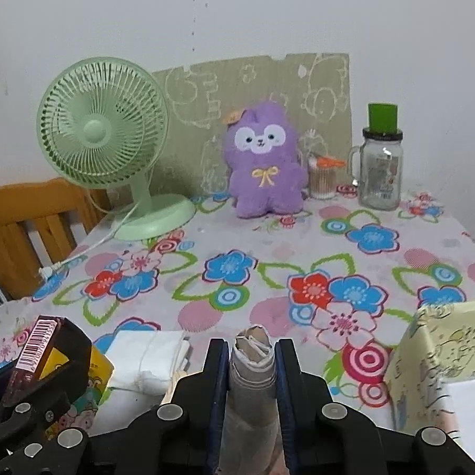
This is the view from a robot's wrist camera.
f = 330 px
### Would the colourful packet at (89,391) be cut away before the middle if you cropped the photo bit by bit from its left side?
Yes

### Does nudging the colourful packet at (89,391) toward the right edge of the picture mean closing in on the purple plush toy sideways?
Yes

### If the rule is 'grab the purple plush toy unless it is closer to the camera than the colourful packet at (89,391)', should the purple plush toy be grabbed?
Yes

### If the purple plush toy were moved to exactly where the colourful packet at (89,391) is, would it look bigger in the photo?
Yes

